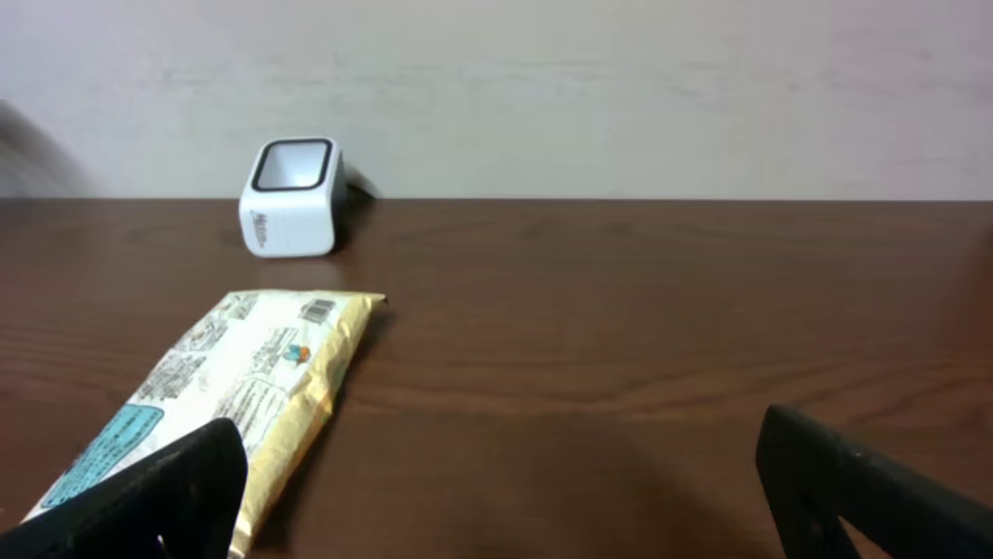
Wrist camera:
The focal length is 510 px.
> How far is it, along the gripper's heading, from the fingertips to the packet near (250, 370), in centimeters? Leave out the unit.
17.7
> How far must the arm move sideways so the gripper is aligned with the packet near (250, 370), in centimeters?
14.6 left
